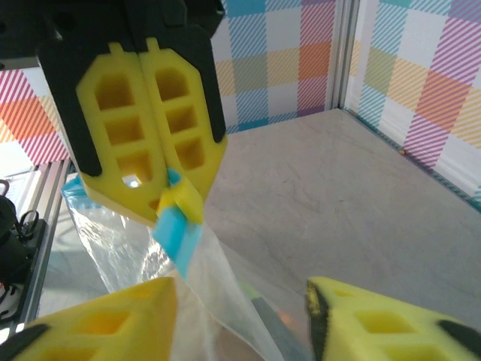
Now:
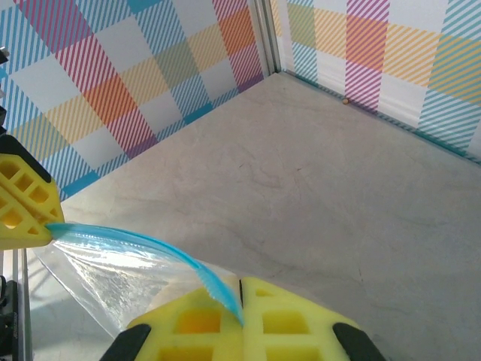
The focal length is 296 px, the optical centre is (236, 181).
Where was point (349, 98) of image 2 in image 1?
[406, 150]
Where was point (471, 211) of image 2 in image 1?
out of view
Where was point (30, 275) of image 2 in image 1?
[60, 220]
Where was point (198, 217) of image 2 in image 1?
[231, 216]
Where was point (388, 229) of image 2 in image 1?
[422, 284]
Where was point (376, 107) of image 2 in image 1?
[432, 166]
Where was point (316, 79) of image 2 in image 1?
[377, 124]
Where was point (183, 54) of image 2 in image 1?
[258, 66]
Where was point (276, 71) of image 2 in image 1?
[338, 107]
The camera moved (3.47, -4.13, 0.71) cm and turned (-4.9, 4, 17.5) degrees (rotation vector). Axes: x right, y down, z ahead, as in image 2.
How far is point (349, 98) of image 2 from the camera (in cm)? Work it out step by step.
Same point in image 1: (406, 150)
Lens distortion: small
Corrected for the turn = (406, 150) rotated by (4.9, -4, -17.5) degrees = (362, 80)
Shift in y = 80 - 98 = -18 px
Pixels from centre = 80 - 181 = -101 px
Depth = (focal length * move down - pixels from centre * move ahead) / shift = (296 * (-4.13) - (-101) * 0.71) / (-18) = (-1222.48 - (-71.71)) / (-18) = -1150.77 / (-18) = 63.9 cm
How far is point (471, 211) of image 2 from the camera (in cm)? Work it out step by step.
Same point in image 1: out of view, so can't triangulate
Depth ≈ 40.3 cm
